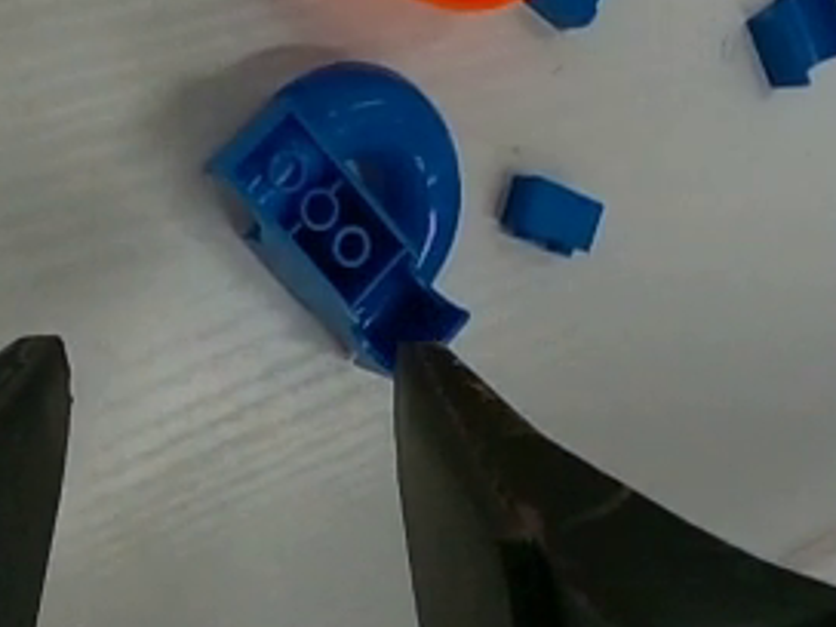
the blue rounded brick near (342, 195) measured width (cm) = 4.9
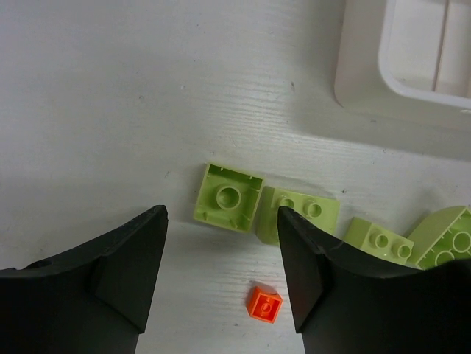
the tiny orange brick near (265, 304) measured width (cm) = 1.8
